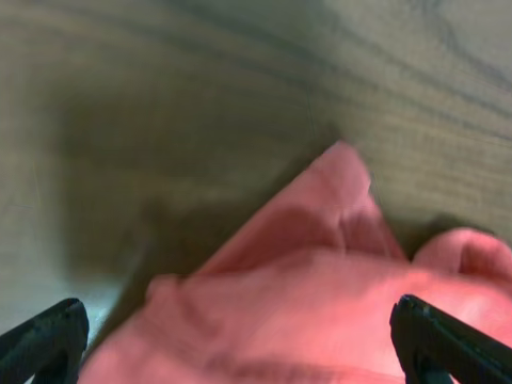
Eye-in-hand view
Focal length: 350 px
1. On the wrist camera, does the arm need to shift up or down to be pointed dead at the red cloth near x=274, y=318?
Down.
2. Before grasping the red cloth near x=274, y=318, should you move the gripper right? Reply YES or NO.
YES.
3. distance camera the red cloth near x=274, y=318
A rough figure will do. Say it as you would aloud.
Six inches.
